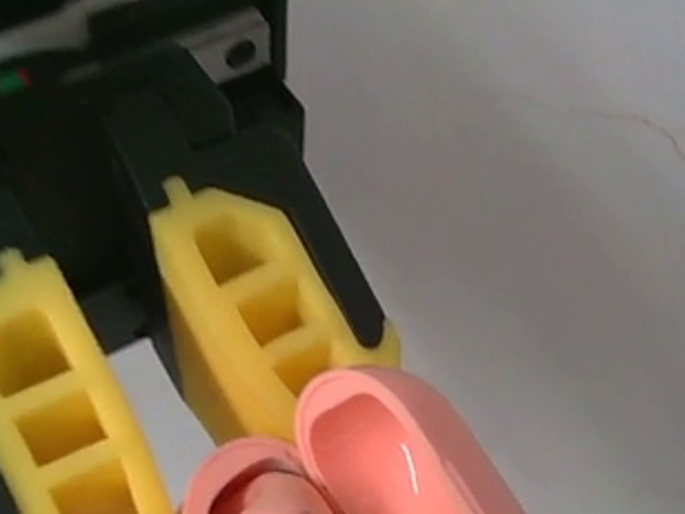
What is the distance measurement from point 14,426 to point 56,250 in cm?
4.6

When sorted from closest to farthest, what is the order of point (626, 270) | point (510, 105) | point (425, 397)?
point (425, 397) → point (626, 270) → point (510, 105)

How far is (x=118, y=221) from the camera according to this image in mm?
156

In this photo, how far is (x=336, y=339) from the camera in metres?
0.130

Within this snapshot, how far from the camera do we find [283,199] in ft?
0.444

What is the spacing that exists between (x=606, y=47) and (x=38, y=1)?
1.055 feet

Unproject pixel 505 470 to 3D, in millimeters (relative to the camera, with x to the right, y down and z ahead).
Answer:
(58, 77, 313)

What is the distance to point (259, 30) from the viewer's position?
6.27 inches

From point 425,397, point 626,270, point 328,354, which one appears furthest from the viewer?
point 626,270

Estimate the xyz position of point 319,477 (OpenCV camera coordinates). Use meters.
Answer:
(-0.003, 0.030, 0.116)

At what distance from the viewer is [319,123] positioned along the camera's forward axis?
0.396 meters

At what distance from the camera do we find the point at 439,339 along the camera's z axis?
1.115 ft

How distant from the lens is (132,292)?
17.2cm

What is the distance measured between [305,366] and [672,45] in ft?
1.046

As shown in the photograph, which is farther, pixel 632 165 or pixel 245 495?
pixel 632 165

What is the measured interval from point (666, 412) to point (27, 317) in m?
0.258

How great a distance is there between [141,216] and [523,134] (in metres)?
0.271

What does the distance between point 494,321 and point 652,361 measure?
0.058 m

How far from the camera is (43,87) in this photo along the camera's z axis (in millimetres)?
137

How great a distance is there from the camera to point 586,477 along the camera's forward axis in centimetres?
30.9

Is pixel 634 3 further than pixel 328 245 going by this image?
Yes

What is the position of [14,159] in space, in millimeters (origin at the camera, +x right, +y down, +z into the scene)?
(-51, -15, 135)

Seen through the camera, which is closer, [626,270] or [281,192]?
[281,192]
